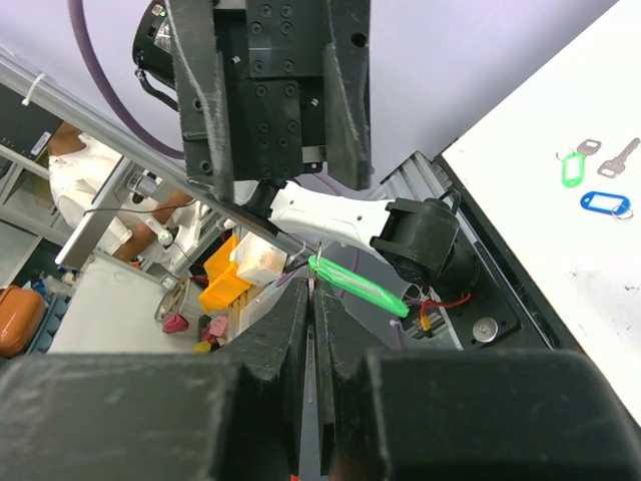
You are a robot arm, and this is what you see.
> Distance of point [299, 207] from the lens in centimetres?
53.4
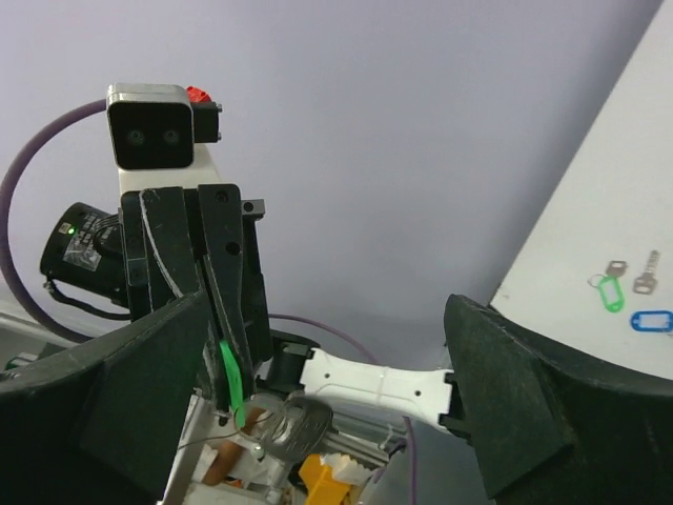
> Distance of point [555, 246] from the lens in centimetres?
61.9
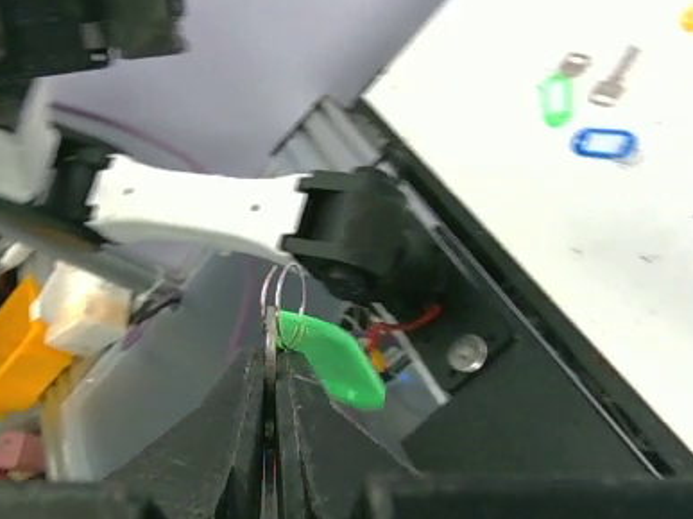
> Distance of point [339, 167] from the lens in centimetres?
73.2
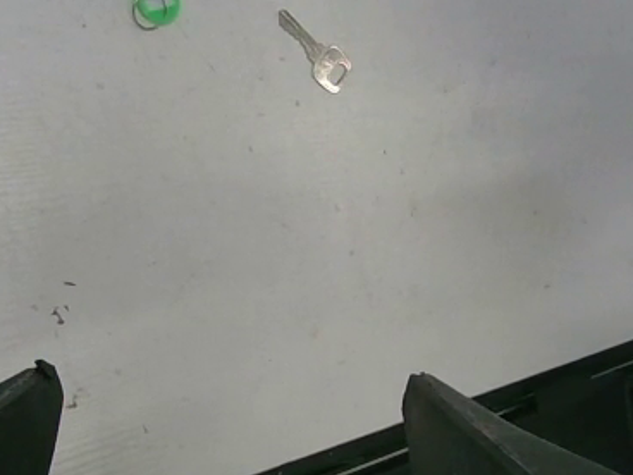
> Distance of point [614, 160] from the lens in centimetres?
50.9
